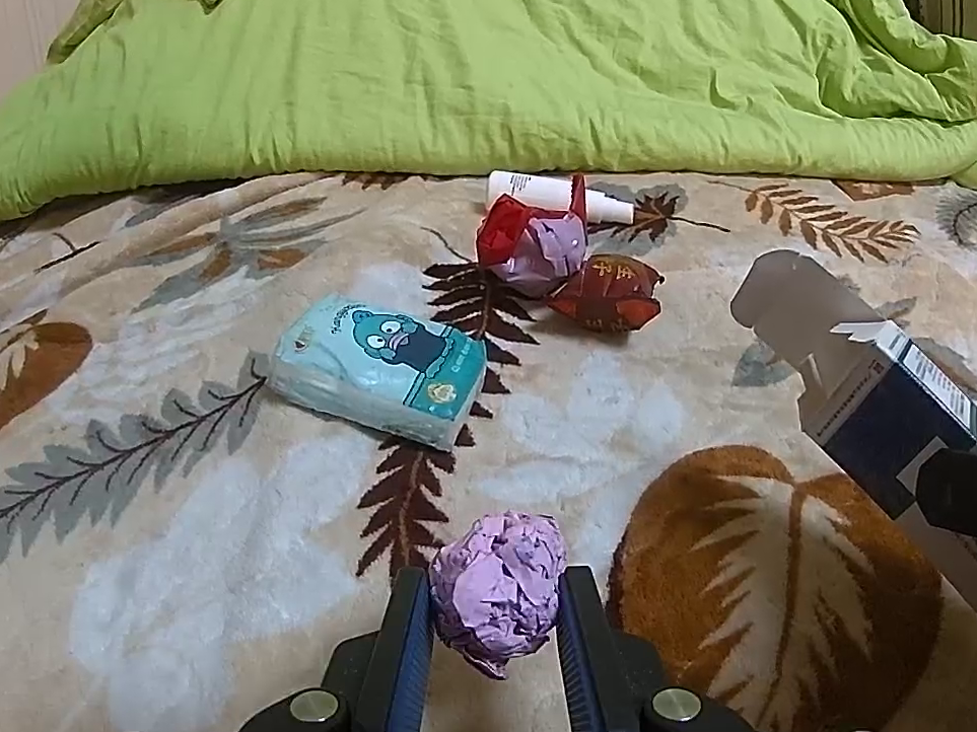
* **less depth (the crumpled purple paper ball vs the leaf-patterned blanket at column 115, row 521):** crumpled purple paper ball
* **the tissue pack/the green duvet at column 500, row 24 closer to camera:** tissue pack
